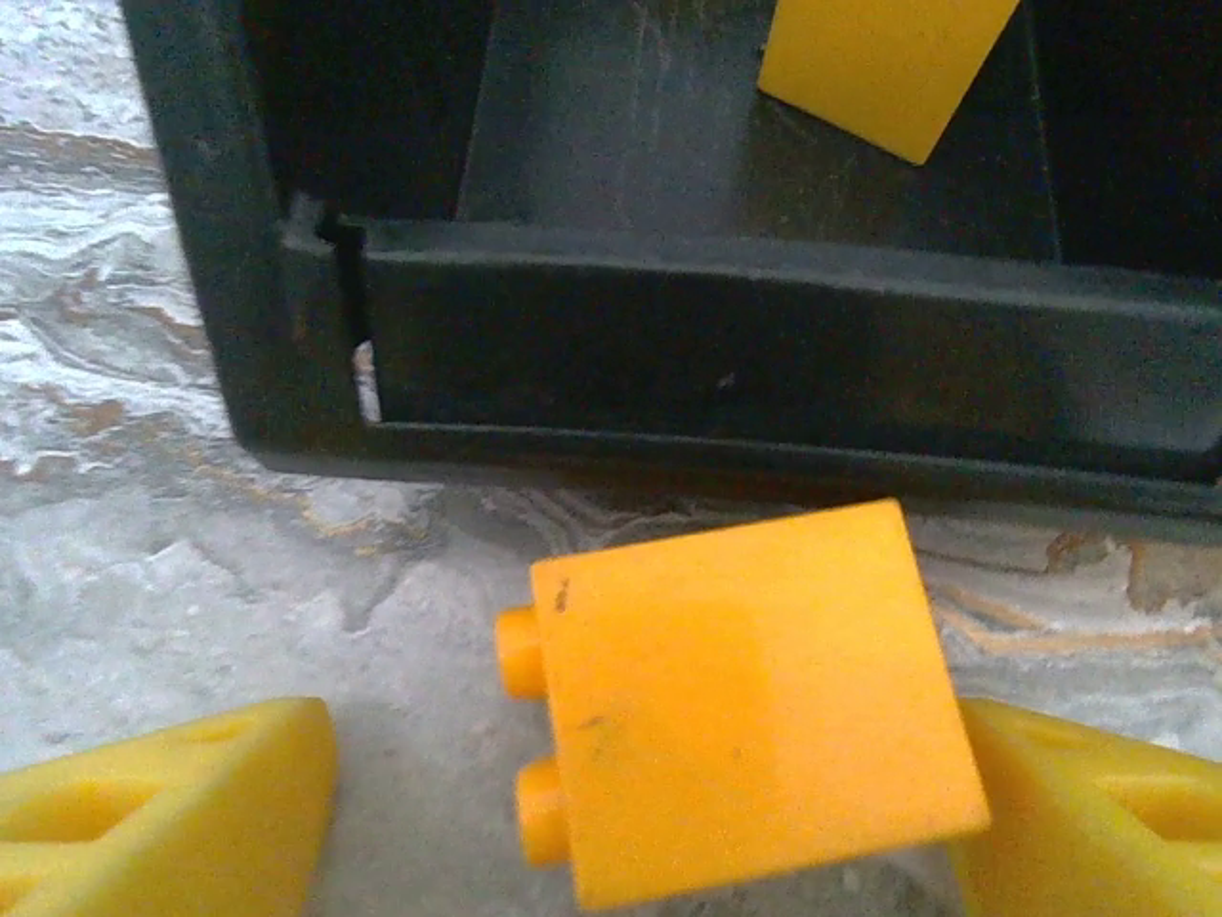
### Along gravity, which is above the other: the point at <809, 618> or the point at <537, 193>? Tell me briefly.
It's the point at <809, 618>.

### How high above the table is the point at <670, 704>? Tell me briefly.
It's 3.1 centimeters up.

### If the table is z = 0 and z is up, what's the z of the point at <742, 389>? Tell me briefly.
It's 3.6 centimeters up.

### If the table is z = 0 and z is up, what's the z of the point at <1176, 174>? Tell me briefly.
It's 2.8 centimeters up.

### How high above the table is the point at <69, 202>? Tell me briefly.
Its height is 0.0 centimeters.

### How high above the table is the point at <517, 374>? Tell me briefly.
It's 3.6 centimeters up.

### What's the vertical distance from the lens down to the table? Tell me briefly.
The camera is at 10.5 centimeters.

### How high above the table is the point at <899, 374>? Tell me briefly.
It's 3.8 centimeters up.

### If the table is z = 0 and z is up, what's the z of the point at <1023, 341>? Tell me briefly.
It's 4.2 centimeters up.

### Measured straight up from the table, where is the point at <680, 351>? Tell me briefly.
It's 3.9 centimeters up.

